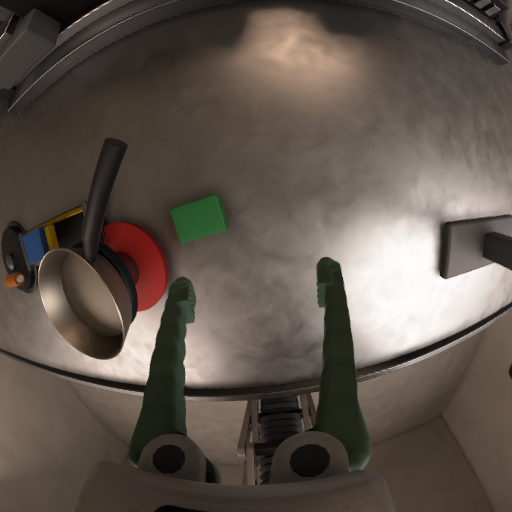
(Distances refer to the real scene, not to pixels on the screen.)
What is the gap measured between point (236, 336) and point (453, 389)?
3.28 m

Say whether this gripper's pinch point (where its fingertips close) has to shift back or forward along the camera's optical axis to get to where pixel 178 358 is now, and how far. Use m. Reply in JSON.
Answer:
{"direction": "back", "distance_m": 0.087}

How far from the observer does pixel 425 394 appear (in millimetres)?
1601

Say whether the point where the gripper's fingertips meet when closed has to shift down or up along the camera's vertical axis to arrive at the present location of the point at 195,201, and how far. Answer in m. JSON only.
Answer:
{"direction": "up", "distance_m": 0.096}

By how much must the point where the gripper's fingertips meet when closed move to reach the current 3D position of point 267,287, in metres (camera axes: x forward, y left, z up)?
(0.193, -0.020, -0.032)

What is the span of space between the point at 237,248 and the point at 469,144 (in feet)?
1.79

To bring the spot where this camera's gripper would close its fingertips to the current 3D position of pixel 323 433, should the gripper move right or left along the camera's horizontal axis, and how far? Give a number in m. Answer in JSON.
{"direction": "right", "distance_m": 0.018}

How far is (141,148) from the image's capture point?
29.9 cm

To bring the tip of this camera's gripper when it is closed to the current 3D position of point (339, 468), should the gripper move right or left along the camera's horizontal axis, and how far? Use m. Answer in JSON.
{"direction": "right", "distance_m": 0.020}

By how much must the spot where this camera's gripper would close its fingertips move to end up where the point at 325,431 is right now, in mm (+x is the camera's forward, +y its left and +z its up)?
(-129, -19, -26)

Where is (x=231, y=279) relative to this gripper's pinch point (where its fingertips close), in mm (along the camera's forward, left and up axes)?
(190, 39, -19)

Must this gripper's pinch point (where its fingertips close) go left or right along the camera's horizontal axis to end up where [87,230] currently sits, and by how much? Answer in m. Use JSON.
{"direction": "left", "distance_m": 0.158}

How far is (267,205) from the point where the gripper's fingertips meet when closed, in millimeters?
183

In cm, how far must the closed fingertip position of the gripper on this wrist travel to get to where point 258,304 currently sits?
21.2

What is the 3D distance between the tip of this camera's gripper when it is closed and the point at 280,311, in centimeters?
22.5

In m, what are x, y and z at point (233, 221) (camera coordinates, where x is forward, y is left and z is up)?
(0.334, 0.034, 0.053)

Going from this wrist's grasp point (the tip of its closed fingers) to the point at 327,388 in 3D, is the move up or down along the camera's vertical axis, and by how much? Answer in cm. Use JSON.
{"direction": "down", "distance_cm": 2.1}

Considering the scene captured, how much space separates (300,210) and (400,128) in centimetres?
24.1

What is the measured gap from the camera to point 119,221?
13.19 inches

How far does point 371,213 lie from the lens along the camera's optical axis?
0.33 metres
